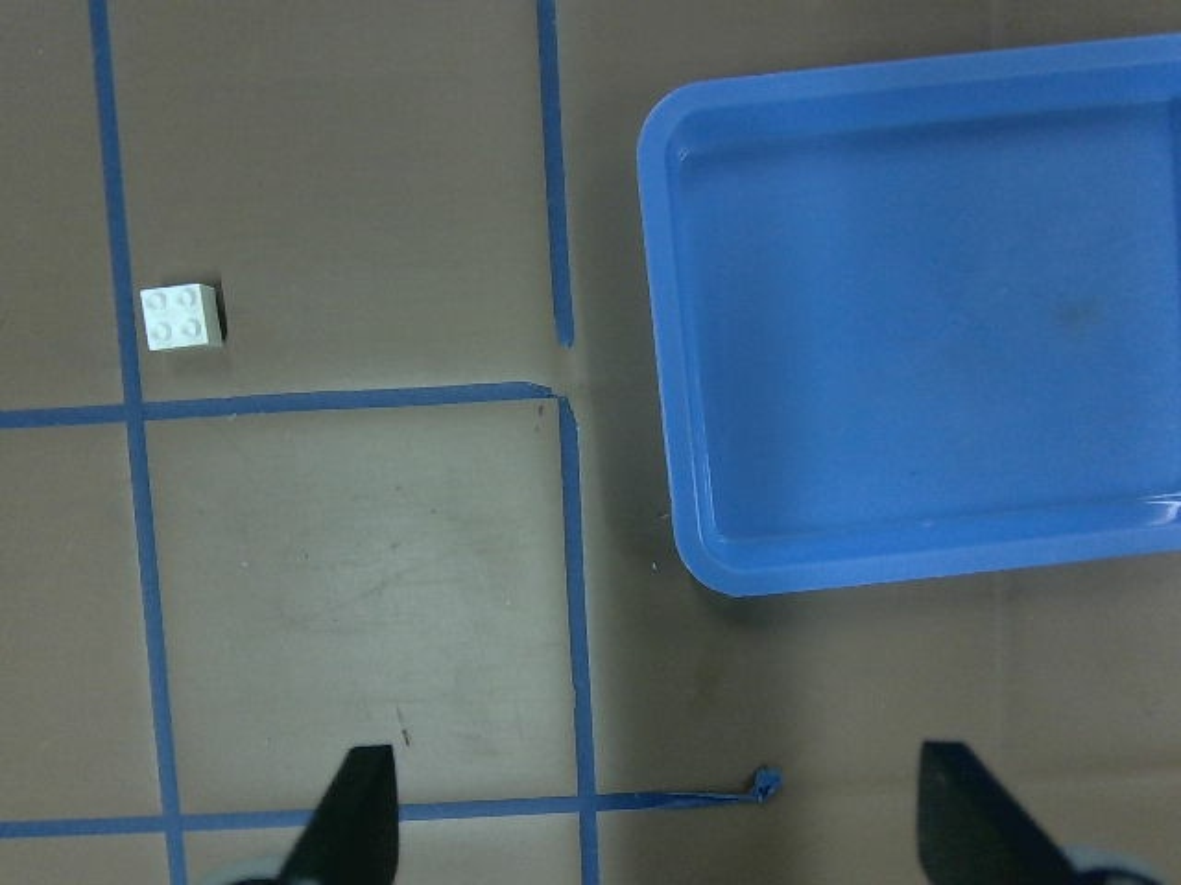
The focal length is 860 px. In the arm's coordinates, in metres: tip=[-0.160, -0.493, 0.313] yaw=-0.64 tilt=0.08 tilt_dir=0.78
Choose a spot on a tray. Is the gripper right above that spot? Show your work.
Tray: pixel (916, 314)
Spot straight below the gripper: (616, 527)
Offset right in the image: about 0.168 m
Offset up in the image: about 0.115 m
Image right, in the arm's axes = (cos(yaw), sin(yaw)) = (cos(-0.64), sin(-0.64)) = (0.802, -0.597)
Image up, in the arm's axes = (-sin(yaw), cos(yaw)) = (0.597, 0.802)
Move = offset right * image right + offset up * image up = 0.168 * (0.802, -0.597) + 0.115 * (0.597, 0.802) = (0.203, -0.008) m
New position = tip + move = (-0.160, -0.493) + (0.203, -0.008) = (0.043, -0.501) m
Distance to move = sqrt(0.203^2 + (-0.008)^2) = 0.203 m
Lined up (within 0.02 m)? 0.203 >= 0.02, so no
